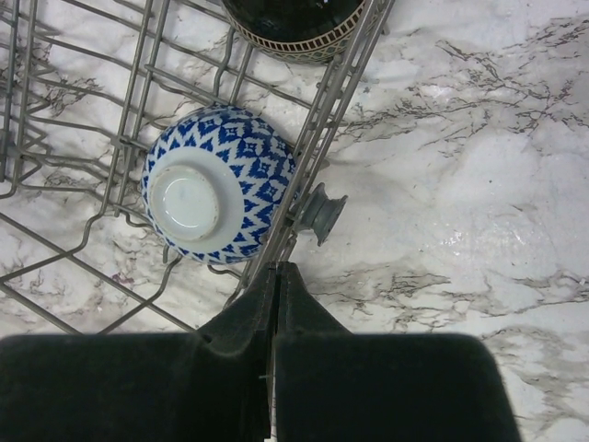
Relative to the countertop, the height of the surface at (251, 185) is 0.058 m.
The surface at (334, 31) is 0.049 m above the countertop.
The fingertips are 0.122 m off the countertop.
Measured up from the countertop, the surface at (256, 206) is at 0.058 m.
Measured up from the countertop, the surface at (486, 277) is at 0.000 m.
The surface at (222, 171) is 0.063 m above the countertop.
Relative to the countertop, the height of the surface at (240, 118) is 0.038 m.
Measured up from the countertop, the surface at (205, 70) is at 0.000 m.
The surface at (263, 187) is 0.054 m above the countertop.
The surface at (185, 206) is 0.070 m above the countertop.
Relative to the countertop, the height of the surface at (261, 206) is 0.056 m.
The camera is 0.252 m above the countertop.
